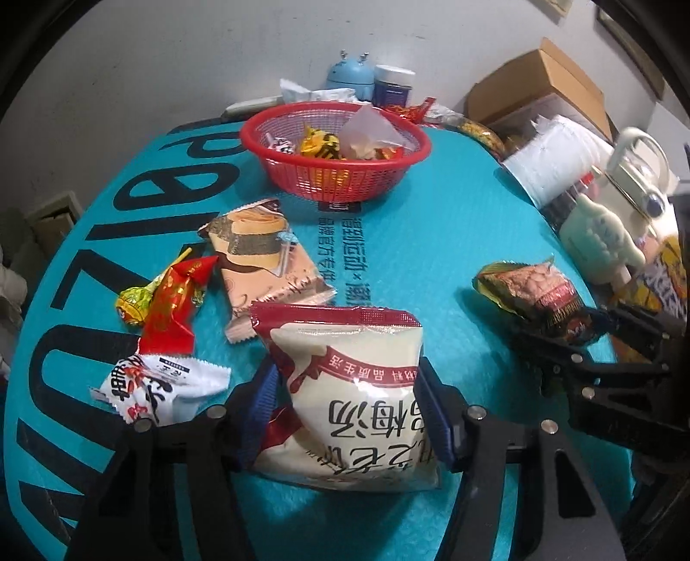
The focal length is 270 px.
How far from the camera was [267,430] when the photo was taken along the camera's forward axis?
8.7 centimetres

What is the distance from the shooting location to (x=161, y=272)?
0.17 m

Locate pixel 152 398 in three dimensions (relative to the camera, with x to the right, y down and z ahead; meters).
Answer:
(-0.087, 0.049, 0.090)

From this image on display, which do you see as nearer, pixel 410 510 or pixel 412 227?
pixel 410 510

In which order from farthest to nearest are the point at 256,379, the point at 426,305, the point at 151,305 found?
the point at 426,305 → the point at 151,305 → the point at 256,379

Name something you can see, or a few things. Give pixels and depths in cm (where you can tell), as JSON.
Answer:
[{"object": "tan wafer packet", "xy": [263, 259], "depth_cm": 15.5}, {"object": "teal mat", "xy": [431, 241], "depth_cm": 20.8}, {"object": "red mesh basket", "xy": [423, 146]}, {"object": "small white packet", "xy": [155, 384], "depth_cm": 9.4}, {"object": "red candy wrapper", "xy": [177, 297], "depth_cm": 12.8}]

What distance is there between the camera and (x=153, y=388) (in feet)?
0.30

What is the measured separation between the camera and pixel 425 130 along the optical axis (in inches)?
14.49

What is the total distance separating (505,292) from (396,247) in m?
0.09

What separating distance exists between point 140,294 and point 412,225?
0.21 m

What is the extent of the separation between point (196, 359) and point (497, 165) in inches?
16.97

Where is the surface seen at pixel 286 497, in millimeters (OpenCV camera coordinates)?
(-28, 101, 99)

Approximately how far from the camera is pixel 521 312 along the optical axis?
0.463ft

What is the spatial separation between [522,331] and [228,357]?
17.6cm

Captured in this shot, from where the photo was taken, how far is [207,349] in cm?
14.0

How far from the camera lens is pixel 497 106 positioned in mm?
327

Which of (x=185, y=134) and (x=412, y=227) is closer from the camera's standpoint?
(x=412, y=227)

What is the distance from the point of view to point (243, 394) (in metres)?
0.09
